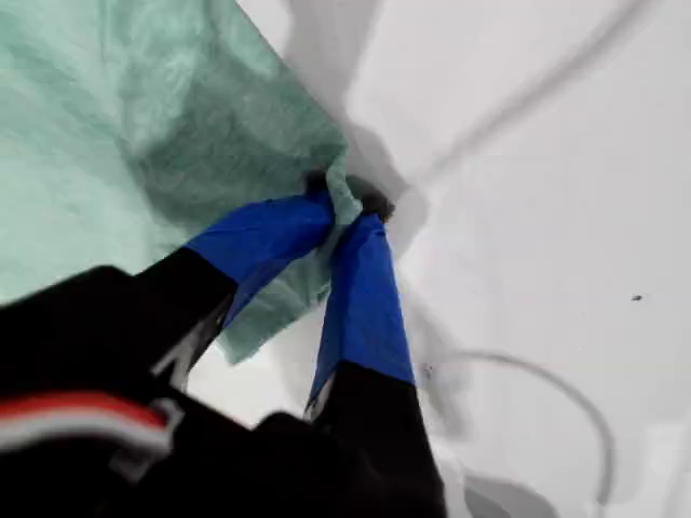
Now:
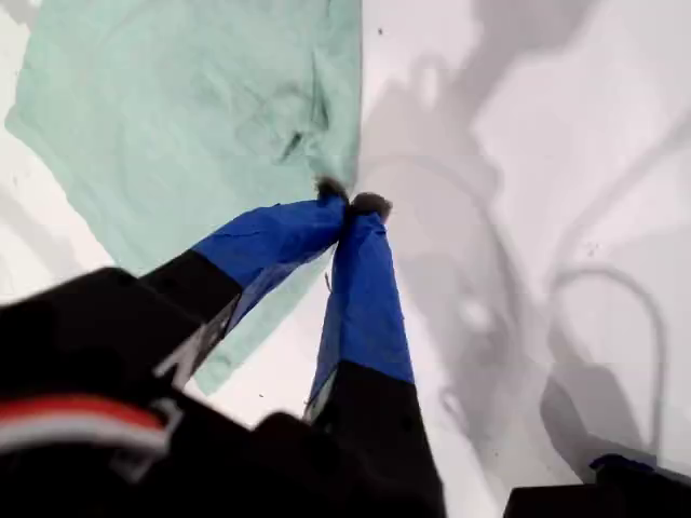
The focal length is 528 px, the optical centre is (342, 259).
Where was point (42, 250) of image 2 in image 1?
out of view
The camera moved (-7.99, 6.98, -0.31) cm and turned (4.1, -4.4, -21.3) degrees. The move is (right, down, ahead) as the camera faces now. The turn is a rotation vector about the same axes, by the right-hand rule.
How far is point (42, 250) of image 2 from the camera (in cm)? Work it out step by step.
In image 1: out of view, so can't triangulate
Depth ≈ 48.2 cm
